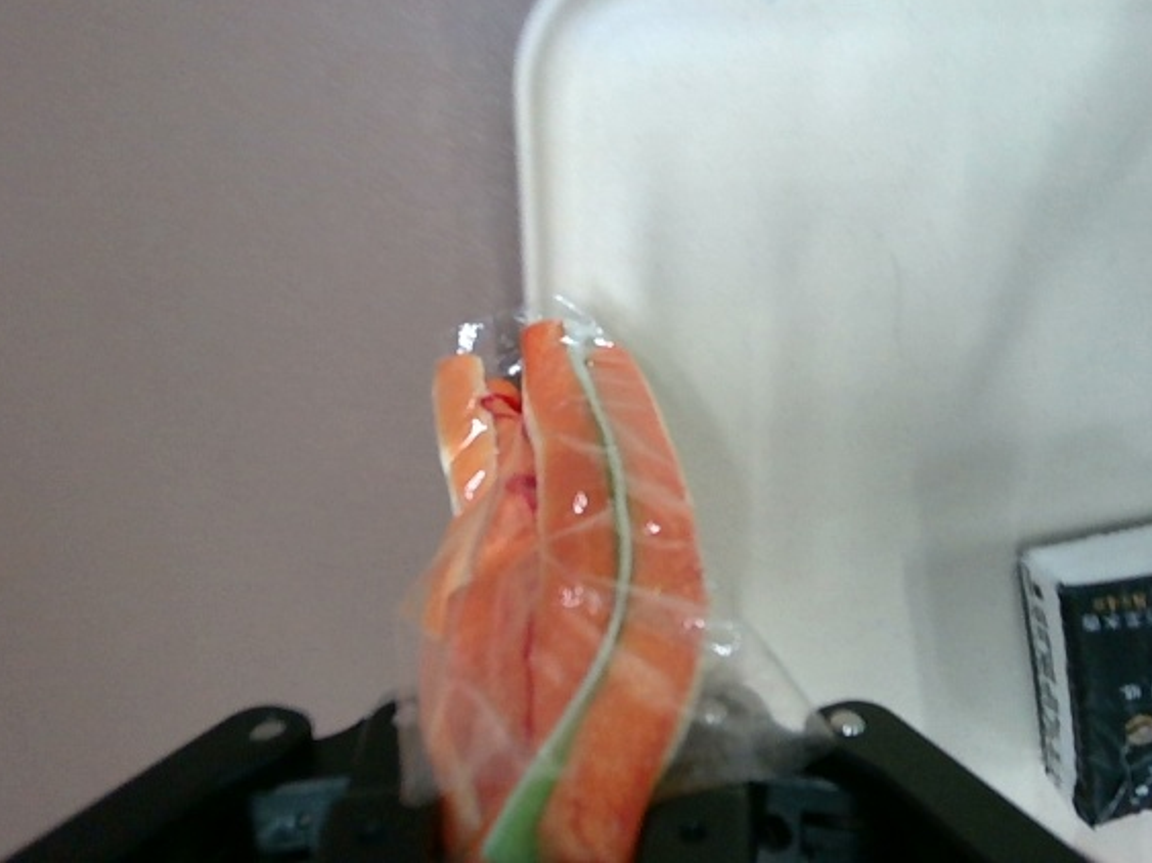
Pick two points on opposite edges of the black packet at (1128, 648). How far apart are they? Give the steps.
True size ≈ 7.1 cm
Edge pixels: (1113, 531), (1150, 810)
Size in the image = √((1150 − 1113)² + (810 − 531)²) = 281 px
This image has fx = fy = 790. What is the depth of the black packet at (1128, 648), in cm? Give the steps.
Depth = focal length × true size / size in the image = 790 × 7.1 / 281 = 20.0 cm
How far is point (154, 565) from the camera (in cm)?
22.5
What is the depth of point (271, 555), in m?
0.223
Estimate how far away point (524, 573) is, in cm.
11.3
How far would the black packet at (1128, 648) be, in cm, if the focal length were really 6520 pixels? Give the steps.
Depth = focal length × true size / size in the image = 6520 × 7.1 / 281 = 164.7 cm
